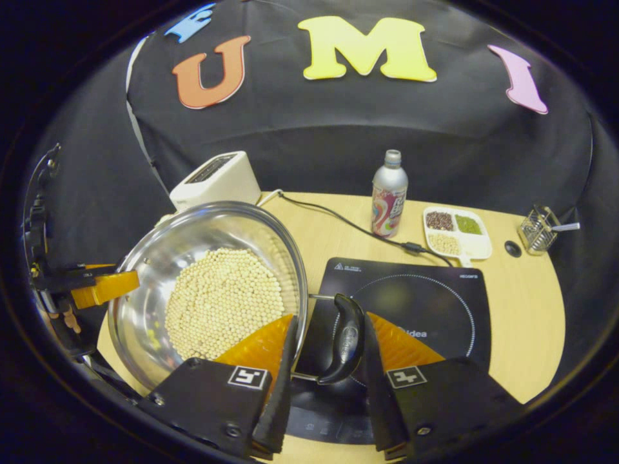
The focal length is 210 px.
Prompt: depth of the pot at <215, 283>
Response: 220 millimetres

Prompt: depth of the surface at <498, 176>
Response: 444 millimetres

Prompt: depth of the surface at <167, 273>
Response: 225 millimetres

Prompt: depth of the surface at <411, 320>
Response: 241 millimetres

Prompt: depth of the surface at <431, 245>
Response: 378 millimetres

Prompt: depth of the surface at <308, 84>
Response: 448 millimetres

